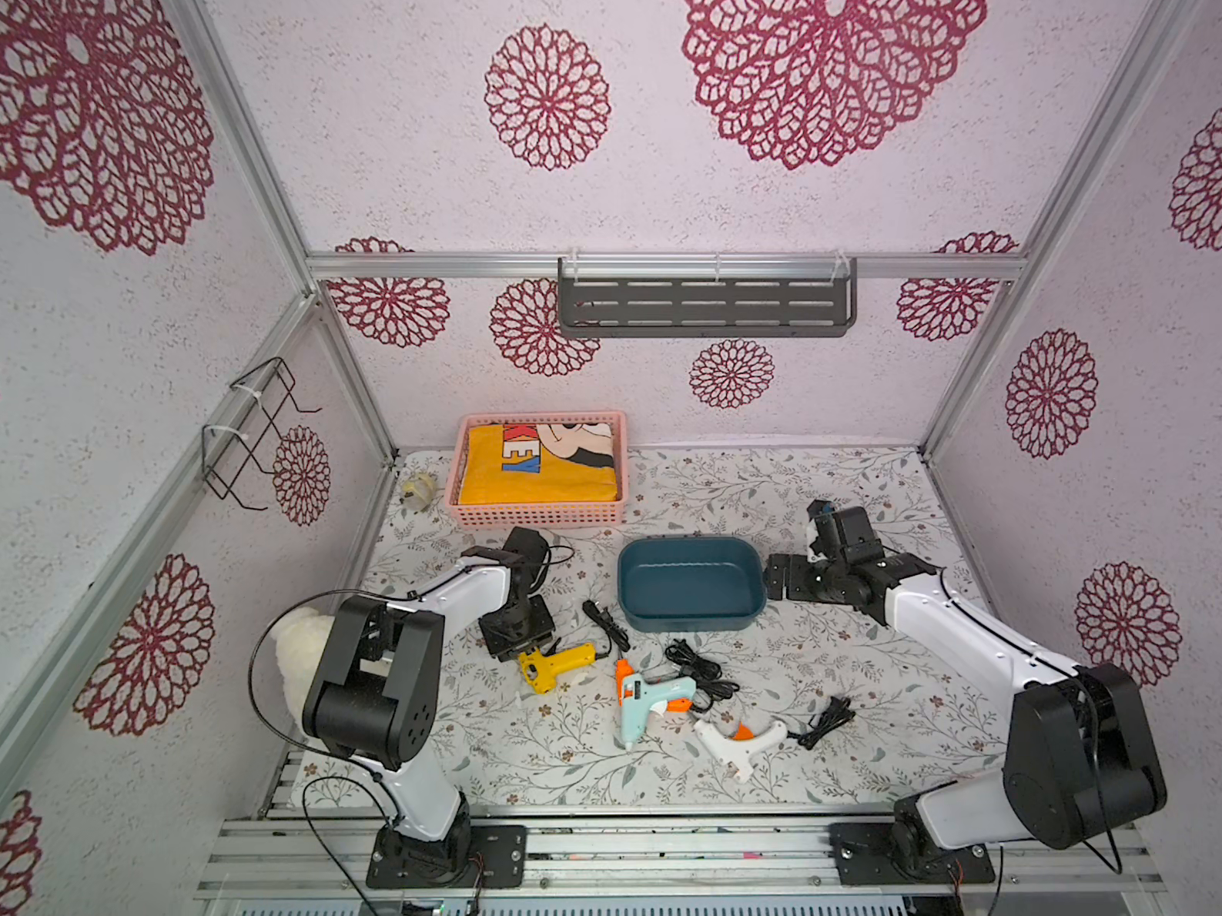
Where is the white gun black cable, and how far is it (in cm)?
(838, 711), 86.8 cm
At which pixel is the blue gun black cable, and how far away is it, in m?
(708, 676), 0.891 m
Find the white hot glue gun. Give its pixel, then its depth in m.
(735, 754), 0.827 m
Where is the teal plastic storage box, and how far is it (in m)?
(663, 583), 1.031 m
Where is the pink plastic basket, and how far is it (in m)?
(581, 514), 1.075 m
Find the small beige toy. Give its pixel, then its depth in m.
(419, 490), 1.100 m
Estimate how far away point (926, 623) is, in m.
0.58
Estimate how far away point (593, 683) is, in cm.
91.5
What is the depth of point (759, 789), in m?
0.81
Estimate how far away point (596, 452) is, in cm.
115.1
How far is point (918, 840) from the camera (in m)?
0.66
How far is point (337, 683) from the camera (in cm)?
48.5
